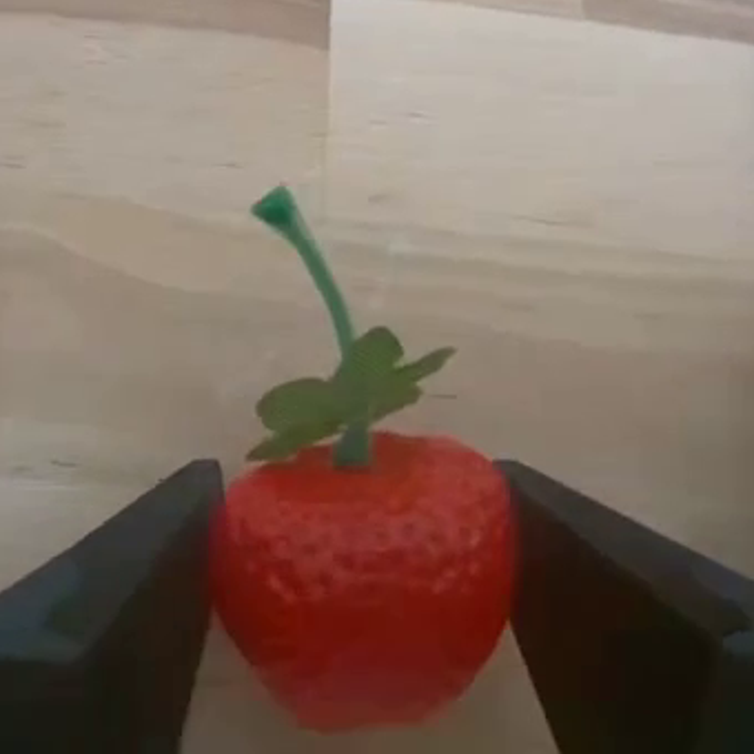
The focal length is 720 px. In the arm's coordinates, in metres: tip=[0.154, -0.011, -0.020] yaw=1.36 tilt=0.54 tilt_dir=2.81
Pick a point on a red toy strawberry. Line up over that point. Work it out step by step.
Red toy strawberry: pixel (360, 573)
Going straight down, the gripper lands at: (360, 478)
Error right in the picture ~ -0.005 m
Error up in the picture ~ -0.010 m
Picture right, in the arm's axes = (cos(yaw), sin(yaw)) = (cos(1.36), sin(1.36)) = (0.209, 0.978)
Picture up, in the arm's axes = (-sin(yaw), cos(yaw)) = (-0.978, 0.209)
Move = error right * picture right + error up * picture up = -0.005 * (0.209, 0.978) + (-0.010) * (-0.978, 0.209) = (0.009, -0.007) m
Goal = tip + move = (0.154, -0.011) + (0.009, -0.007) = (0.163, -0.018) m
Distance to move = sqrt(0.009**2 + (-0.007)**2) = 0.011 m
Lined up before moving (within 0.02 m)? 0.011 < 0.02, so yes
